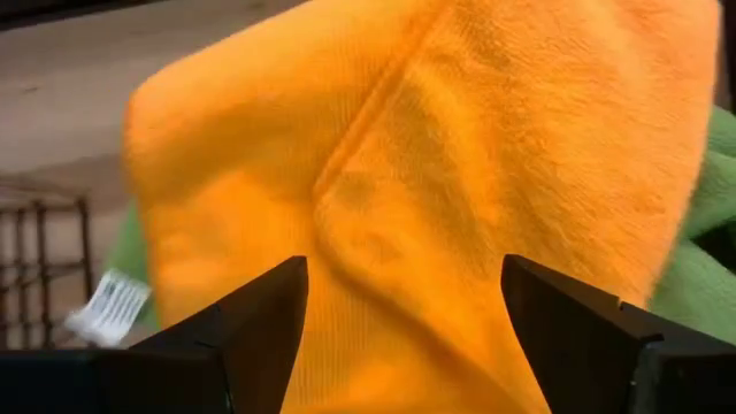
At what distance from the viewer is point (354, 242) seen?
127mm

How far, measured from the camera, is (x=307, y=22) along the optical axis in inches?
4.87

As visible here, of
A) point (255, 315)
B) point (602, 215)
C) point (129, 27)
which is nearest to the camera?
point (255, 315)

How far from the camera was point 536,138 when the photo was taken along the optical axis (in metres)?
0.124

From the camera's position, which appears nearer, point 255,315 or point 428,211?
point 255,315

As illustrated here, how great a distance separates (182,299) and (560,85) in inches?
5.75

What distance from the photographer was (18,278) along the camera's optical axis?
0.189 m

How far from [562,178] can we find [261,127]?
101 mm

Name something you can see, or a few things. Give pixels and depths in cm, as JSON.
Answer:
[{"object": "orange towel", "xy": [437, 173], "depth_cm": 12.8}]

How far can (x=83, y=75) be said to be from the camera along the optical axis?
18.1 cm

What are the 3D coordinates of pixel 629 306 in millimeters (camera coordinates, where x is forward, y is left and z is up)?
(74, -51, -20)

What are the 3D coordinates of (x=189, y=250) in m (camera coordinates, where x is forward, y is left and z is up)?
(0.125, 0.063, -0.014)

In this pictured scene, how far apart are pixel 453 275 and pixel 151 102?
0.381ft

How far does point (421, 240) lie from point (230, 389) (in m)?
0.081

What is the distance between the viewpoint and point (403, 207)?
0.130 meters

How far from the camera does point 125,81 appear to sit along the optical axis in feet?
0.585

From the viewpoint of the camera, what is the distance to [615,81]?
127 millimetres

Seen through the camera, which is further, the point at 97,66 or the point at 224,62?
the point at 97,66
